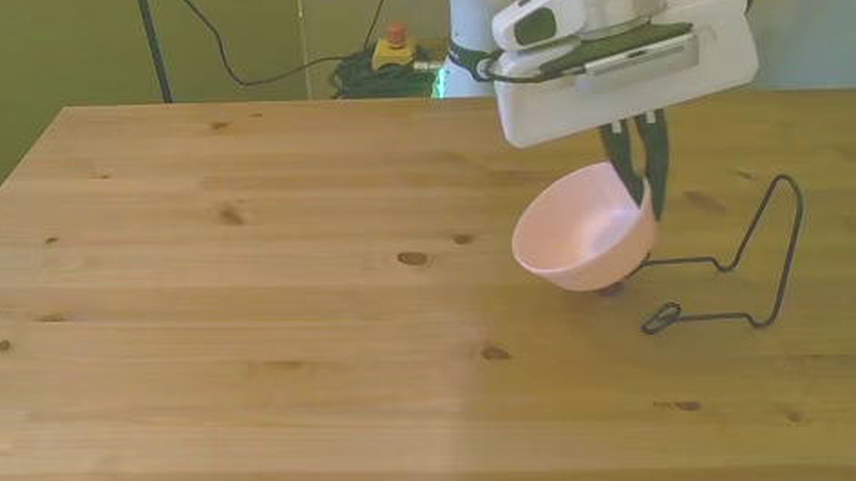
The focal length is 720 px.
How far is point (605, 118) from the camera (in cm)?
55.8
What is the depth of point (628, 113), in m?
0.557
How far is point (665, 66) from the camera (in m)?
0.542
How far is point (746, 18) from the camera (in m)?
0.529
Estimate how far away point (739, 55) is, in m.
0.536
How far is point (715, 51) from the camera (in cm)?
53.7
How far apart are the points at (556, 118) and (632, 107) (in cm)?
5.8
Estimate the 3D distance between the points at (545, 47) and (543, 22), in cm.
2.1
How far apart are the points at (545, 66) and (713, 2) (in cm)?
12.8
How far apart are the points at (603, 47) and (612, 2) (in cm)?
3.7
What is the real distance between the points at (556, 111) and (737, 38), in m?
0.141
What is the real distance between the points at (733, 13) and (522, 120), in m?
0.171
